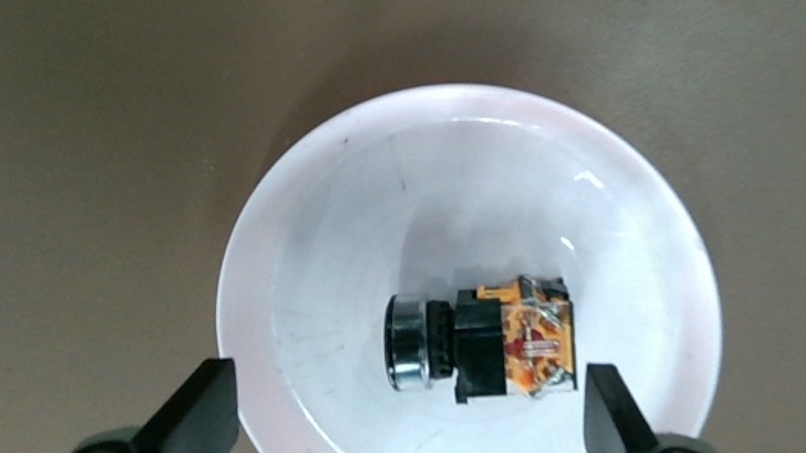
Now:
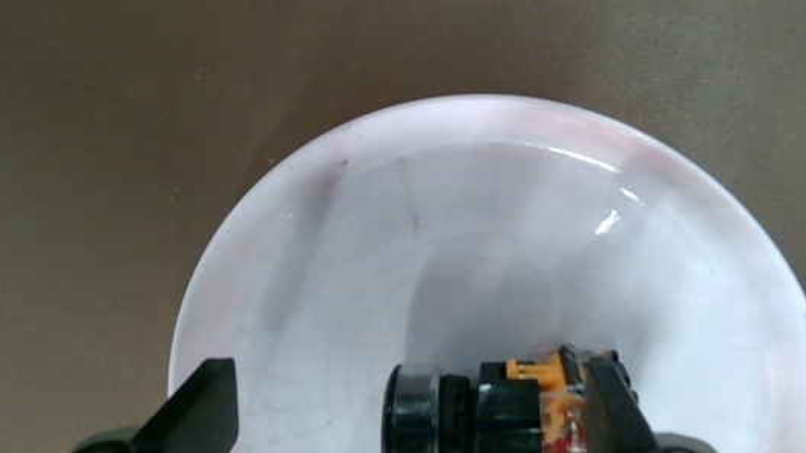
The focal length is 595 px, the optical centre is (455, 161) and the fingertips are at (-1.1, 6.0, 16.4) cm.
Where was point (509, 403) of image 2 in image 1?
[479, 316]
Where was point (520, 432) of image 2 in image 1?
[487, 335]
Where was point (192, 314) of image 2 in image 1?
[230, 269]
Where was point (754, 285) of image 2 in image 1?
[661, 222]
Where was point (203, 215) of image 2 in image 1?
[234, 186]
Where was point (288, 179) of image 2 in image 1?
[302, 157]
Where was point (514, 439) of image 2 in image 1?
[483, 341]
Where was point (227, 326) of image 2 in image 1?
[258, 276]
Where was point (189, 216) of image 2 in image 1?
[223, 188]
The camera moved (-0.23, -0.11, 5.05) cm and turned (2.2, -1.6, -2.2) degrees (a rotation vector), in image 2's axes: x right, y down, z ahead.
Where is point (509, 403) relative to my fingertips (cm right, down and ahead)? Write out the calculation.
In image 1: (479, 316)
Lens distortion: small
With the camera's turn undone = (479, 316) rotated by (-2.2, 1.6, 2.2) degrees = (490, 342)
Disparity in y = 342 − 403 = -61 px
Pixels from centre = 342 − 161 = 181 px
Depth = (focal length × move down − pixels from centre × move ahead) ÷ disparity = (595 × (-0.11) − 181 × 5.05) ÷ (-61) = (-65.45 − 914.05) ÷ (-61) = -979.5 ÷ (-61) = 16.1 cm
Right of the camera = (x − centre x) × depth ÷ focal length = (509 − 455) × 16.1 ÷ 595 = 1.5 cm
Down from the camera = (y − centre y) × depth ÷ focal length = (403 − 161) × 16.1 ÷ 595 = 6.5 cm
From the fingertips = (right, down, depth) − fingertips = (1.5, 6.5, 16.1) − (-1.1, 6.0, 16.4) = (2.6, 0.5, -0.3) cm
If I closed now, would that point be between the fingertips? maybe
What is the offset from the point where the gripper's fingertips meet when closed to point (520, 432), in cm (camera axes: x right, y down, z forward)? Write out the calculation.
In image 1: (487, 335)
Lens distortion: small
With the camera's turn undone = (487, 335) rotated by (-2.2, 1.6, 2.2) degrees = (497, 362)
Disparity in y = 362 − 432 = -70 px
Pixels from centre = 362 − 161 = 201 px
Depth = (focal length × move down − pixels from centre × move ahead) ÷ disparity = (595 × (-0.11) − 201 × 5.05) ÷ (-70) = (-65.45 − 1015.05) ÷ (-70) = -1080.5 ÷ (-70) = 15.4 cm
Right of the camera = (x − centre x) × depth ÷ focal length = (520 − 455) × 15.4 ÷ 595 = 1.7 cm
Down from the camera = (y − centre y) × depth ÷ focal length = (432 − 161) × 15.4 ÷ 595 = 7.0 cm
From the fingertips = (right, down, depth) − fingertips = (1.7, 7.0, 15.4) − (-1.1, 6.0, 16.4) = (2.8, 1.0, -1.0) cm
If I closed now, would that point be between the fingertips? maybe
